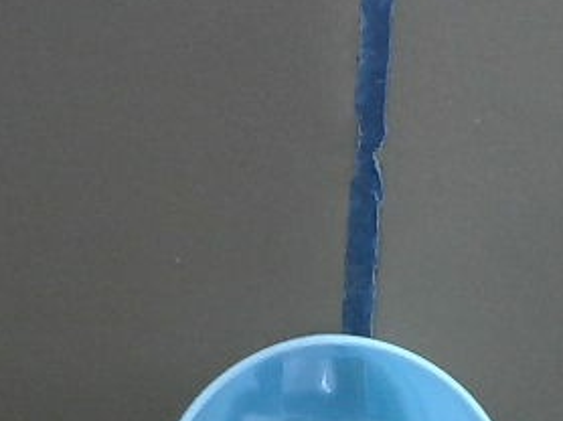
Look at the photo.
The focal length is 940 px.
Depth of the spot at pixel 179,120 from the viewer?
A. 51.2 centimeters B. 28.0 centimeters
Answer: B
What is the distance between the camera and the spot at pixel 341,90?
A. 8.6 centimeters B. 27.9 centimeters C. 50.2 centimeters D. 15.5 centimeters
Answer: B
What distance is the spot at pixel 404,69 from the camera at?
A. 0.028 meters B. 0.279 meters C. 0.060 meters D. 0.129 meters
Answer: B
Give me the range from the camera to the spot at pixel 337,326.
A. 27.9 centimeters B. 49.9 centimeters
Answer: A
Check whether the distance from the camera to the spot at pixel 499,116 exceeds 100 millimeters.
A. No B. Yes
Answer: B
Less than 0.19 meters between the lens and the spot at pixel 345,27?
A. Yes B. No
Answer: B
